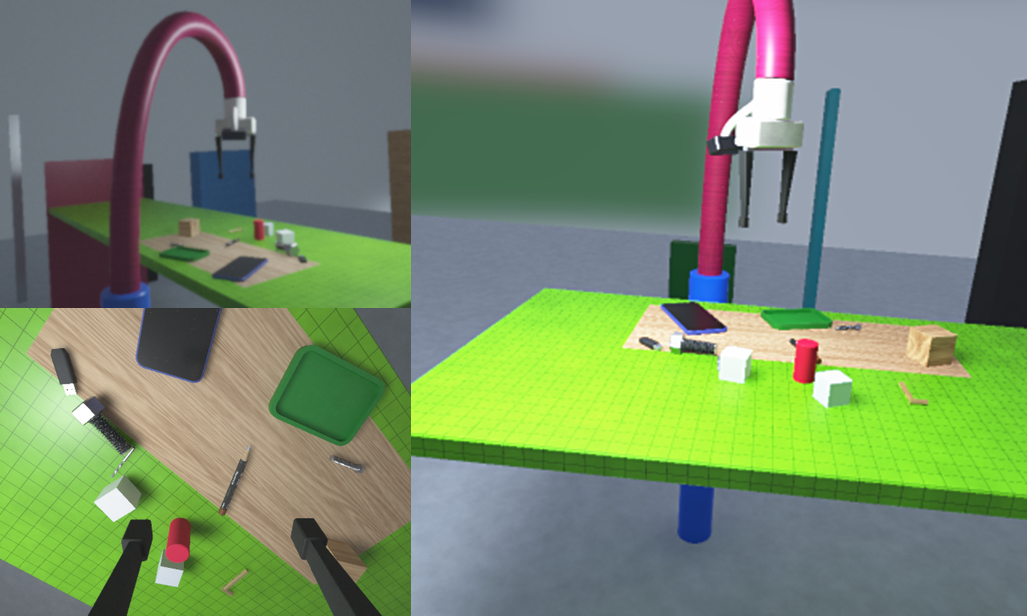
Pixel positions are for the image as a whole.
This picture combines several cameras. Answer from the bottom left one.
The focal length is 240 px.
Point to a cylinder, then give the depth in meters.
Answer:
(178, 541), 0.313 meters

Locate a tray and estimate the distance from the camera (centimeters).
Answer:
(325, 396), 29.3 centimeters

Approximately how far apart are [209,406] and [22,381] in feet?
0.718

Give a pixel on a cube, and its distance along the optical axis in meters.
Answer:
(118, 498), 0.302 meters

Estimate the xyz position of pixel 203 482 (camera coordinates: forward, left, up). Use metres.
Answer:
(0.338, 0.003, -0.029)

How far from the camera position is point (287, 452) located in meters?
0.325

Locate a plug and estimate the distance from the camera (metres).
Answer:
(64, 370), 0.265 metres

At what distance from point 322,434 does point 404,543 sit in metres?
0.263

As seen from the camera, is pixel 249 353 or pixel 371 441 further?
pixel 371 441

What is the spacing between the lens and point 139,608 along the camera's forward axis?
435 mm

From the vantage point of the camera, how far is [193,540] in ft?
1.241

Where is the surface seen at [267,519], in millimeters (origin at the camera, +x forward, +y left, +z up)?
(367, -95, -87)

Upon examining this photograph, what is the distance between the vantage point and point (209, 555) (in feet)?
1.285

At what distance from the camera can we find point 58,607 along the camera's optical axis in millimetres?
1410

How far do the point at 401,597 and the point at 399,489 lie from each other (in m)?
0.245

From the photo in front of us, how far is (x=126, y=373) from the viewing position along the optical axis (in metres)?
0.278

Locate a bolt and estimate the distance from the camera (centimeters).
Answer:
(93, 416), 27.3 centimeters

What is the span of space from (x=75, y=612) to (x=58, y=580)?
1350 mm

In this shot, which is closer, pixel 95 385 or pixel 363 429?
pixel 95 385

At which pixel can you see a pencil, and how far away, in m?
(233, 483), 0.329 m

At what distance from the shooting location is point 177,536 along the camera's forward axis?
0.321 metres

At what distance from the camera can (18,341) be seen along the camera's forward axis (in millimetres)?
262

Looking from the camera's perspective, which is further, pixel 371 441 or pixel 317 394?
pixel 371 441
